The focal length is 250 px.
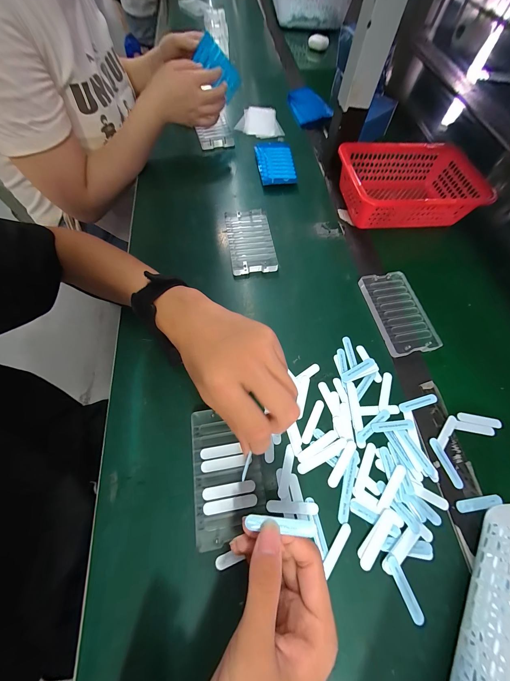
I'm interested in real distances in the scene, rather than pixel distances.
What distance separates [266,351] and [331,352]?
0.153 metres

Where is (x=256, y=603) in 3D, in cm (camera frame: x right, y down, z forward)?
(0.1, 16.0, 15.3)

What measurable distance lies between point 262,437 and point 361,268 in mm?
314

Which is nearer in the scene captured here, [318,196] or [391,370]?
[391,370]

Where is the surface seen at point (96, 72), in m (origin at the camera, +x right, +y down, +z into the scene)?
(-0.242, -0.412, 0.378)

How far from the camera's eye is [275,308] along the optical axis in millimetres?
348

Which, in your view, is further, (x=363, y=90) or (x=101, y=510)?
(x=363, y=90)

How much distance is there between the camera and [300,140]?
509 mm

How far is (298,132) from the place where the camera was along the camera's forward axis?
0.521 m

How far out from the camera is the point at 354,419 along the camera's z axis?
28.2cm

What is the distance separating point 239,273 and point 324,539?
327 mm

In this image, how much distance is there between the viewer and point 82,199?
0.401m

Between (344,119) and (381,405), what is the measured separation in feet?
1.453

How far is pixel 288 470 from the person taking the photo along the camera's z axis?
0.862 feet

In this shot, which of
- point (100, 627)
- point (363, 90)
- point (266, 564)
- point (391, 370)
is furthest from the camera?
point (363, 90)

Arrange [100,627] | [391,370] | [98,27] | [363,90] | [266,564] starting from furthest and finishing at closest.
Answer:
[98,27] > [363,90] > [391,370] > [100,627] > [266,564]

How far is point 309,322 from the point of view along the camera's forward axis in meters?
0.335

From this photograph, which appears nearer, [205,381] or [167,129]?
[205,381]

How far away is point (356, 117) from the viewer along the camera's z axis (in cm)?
38.6

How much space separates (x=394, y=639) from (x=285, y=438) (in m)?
0.181

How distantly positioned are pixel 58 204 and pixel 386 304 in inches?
21.26

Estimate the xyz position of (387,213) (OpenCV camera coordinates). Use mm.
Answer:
(203, -195, 369)

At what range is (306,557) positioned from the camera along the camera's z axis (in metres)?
0.179
